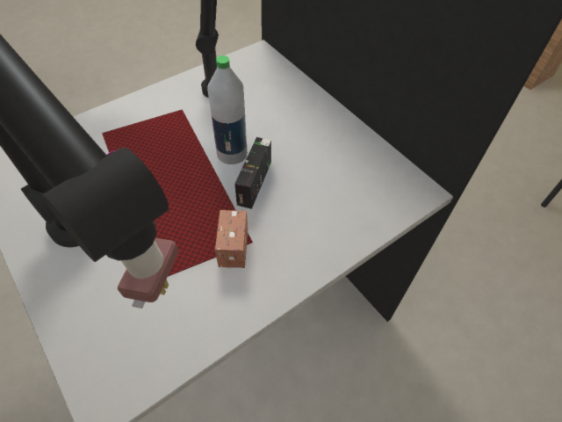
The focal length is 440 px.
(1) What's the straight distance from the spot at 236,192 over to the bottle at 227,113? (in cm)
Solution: 19.5 cm
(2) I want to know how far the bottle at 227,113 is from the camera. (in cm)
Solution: 108.9 cm
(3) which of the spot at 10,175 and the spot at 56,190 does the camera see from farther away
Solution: the spot at 10,175
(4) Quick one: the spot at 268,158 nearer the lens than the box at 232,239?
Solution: no
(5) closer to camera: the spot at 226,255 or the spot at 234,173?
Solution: the spot at 226,255
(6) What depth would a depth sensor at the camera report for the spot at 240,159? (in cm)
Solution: 123.5 cm
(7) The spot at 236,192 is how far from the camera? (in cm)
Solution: 110.7 cm
